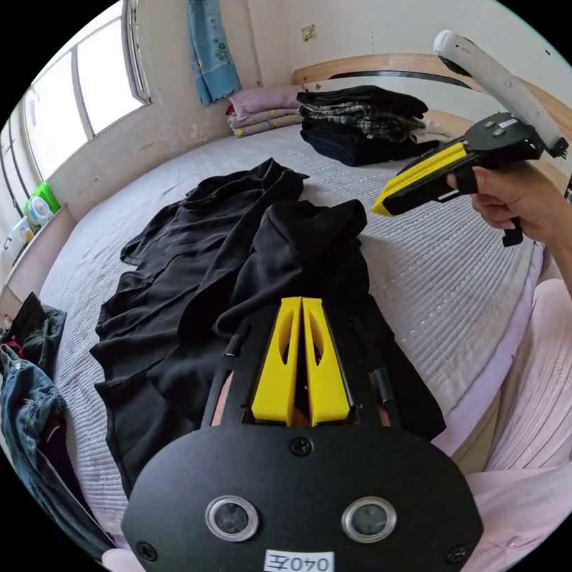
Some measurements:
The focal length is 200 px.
1. Guess how far the spot at (166, 284) is from the lens. Answer in cm.
approx. 35.7 centimeters
2. How far off is the spot at (157, 340) from the spot at (247, 138) (cm)?
approx. 166.9 centimeters
3. Would you say the spot at (445, 279) sits under 16 centimeters away from the camera? (yes/no)
no
